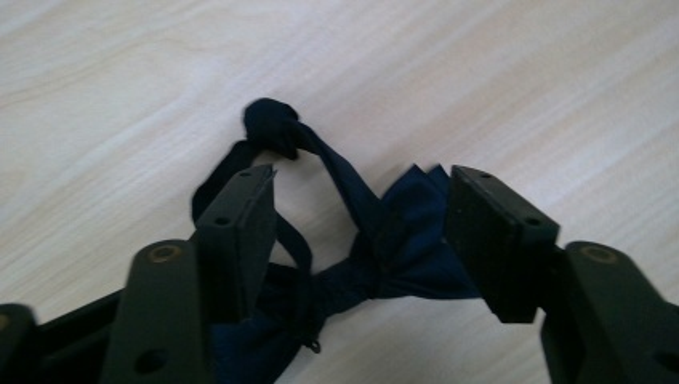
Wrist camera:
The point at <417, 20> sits 14.7 cm from the camera.
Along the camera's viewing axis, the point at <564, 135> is 14.6 cm out.
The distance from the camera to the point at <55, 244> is 14.1 cm.
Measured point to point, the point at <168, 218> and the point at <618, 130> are 19.2 cm apart.
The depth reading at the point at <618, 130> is 14.6 cm.
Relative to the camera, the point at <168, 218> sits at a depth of 14.2 cm.
